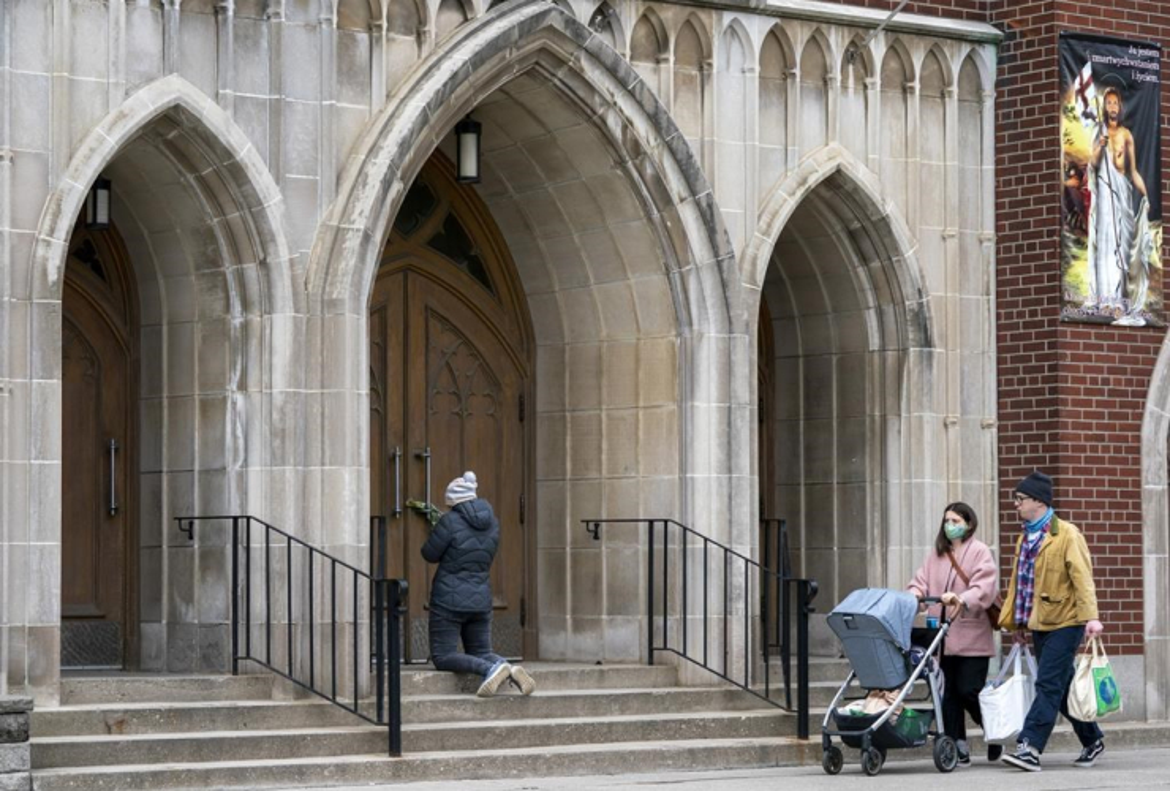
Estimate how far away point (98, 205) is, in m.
13.586
